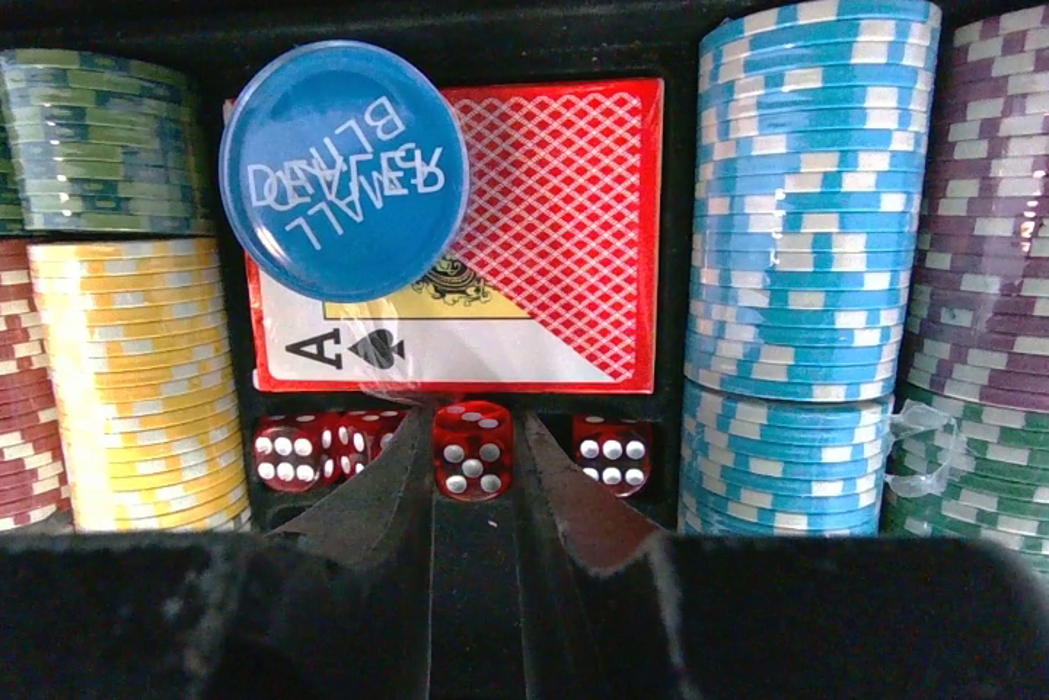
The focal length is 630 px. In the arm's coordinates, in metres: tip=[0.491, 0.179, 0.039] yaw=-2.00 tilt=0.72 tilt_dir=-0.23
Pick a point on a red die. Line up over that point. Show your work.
Red die: pixel (471, 436)
Going straight down, the gripper lands at: (476, 424)
Gap right in the picture ≈ 0.001 m
Gap up in the picture ≈ 0.002 m
Picture right, in the arm's axes = (cos(yaw), sin(yaw)) = (cos(-2.00), sin(-2.00)) = (-0.416, -0.909)
Picture up, in the arm's axes = (-sin(yaw), cos(yaw)) = (0.909, -0.416)
Move = gap right × picture right + gap up × picture up = 0.001 × (-0.416, -0.909) + 0.002 × (0.909, -0.416) = (0.001, -0.002) m
New position = tip + move = (0.491, 0.179) + (0.001, -0.002) = (0.492, 0.177) m
Distance to move = √(0.001² + (-0.002)²) = 0.002 m
Lined up before the move (within 0.02 m)? 0.002 < 0.02, so yes
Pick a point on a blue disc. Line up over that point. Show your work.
Blue disc: pixel (343, 145)
Going straight down, the gripper lands at: (476, 424)
Gap right in the picture ≈ -0.023 m
Gap up in the picture ≈ 0.062 m
Picture right, in the arm's axes = (cos(yaw), sin(yaw)) = (cos(-2.00), sin(-2.00)) = (-0.416, -0.909)
Picture up, in the arm's axes = (-sin(yaw), cos(yaw)) = (0.909, -0.416)
Move = gap right × picture right + gap up × picture up = -0.023 × (-0.416, -0.909) + 0.062 × (0.909, -0.416) = (0.066, -0.005) m
New position = tip + move = (0.491, 0.179) + (0.066, -0.005) = (0.557, 0.174) m
Distance to move = √(0.066² + (-0.005)²) = 0.066 m
Lined up before the move (within 0.02 m)? 0.066 ≥ 0.02, so no
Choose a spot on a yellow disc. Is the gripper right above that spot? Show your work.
Yellow disc: pixel (188, 247)
Going straight down, the gripper lands at: (476, 424)
Gap right in the picture ≈ -0.060 m
Gap up in the picture ≈ 0.042 m
Picture right, in the arm's axes = (cos(yaw), sin(yaw)) = (cos(-2.00), sin(-2.00)) = (-0.416, -0.909)
Picture up, in the arm's axes = (-sin(yaw), cos(yaw)) = (0.909, -0.416)
Move = gap right × picture right + gap up × picture up = -0.060 × (-0.416, -0.909) + 0.042 × (0.909, -0.416) = (0.063, 0.037) m
New position = tip + move = (0.491, 0.179) + (0.063, 0.037) = (0.554, 0.216) m
Distance to move = √(0.063² + 0.037²) = 0.073 m
Lined up (within 0.02 m)? 0.073 ≥ 0.02, so no
